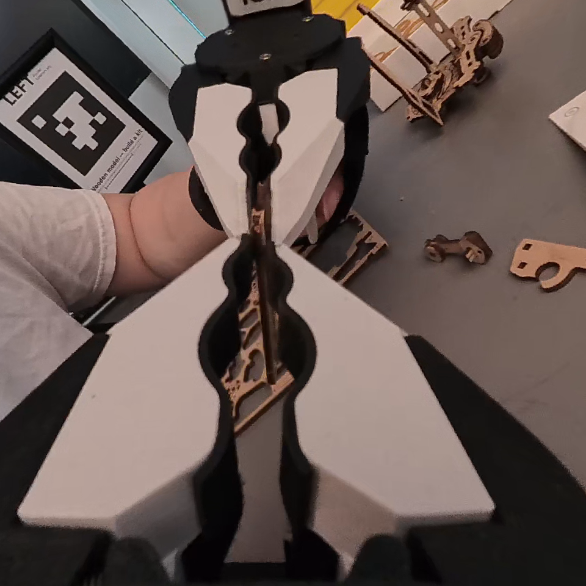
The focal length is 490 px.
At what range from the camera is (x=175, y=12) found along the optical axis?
261.8 cm

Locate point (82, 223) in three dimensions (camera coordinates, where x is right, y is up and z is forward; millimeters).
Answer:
(-187, 61, 421)

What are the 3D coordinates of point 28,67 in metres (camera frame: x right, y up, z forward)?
(-0.500, 0.424, 0.886)

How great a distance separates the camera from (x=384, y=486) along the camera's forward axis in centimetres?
6.9

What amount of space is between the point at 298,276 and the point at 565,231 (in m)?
0.15

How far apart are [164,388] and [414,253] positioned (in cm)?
21.2

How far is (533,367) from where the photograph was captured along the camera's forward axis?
18.1 cm

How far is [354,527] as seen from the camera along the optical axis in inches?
2.73

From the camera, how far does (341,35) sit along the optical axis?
230 millimetres

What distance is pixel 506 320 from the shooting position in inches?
7.93

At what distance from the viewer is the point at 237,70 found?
0.732 feet

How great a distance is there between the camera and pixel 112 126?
3.227ft

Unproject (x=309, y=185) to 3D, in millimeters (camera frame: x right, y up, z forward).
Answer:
(5, 38, 172)

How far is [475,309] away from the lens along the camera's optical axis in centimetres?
21.8
